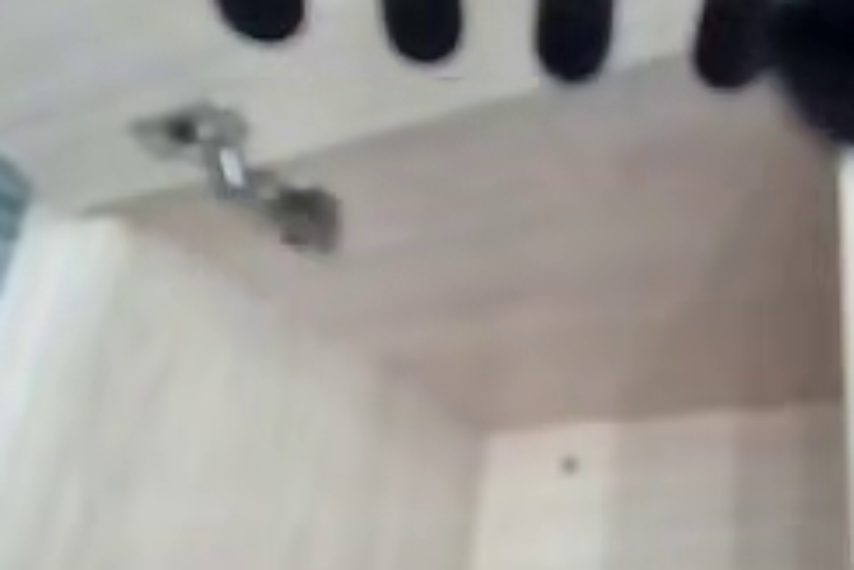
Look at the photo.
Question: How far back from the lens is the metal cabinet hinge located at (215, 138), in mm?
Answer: about 462 mm

